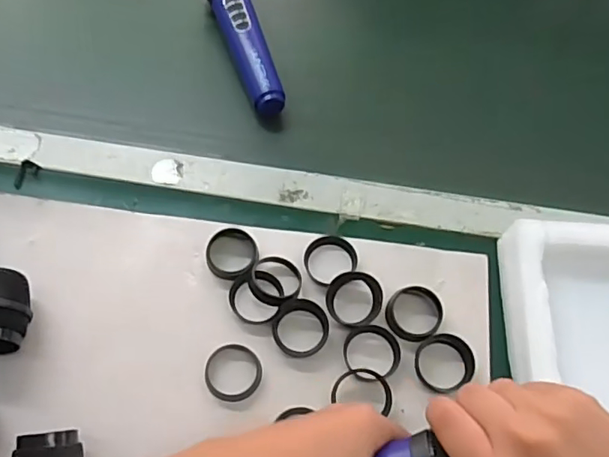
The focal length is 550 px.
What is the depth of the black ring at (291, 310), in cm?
42.7
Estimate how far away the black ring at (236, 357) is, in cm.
42.0
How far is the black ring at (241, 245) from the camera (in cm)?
45.1
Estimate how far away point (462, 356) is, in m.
0.410
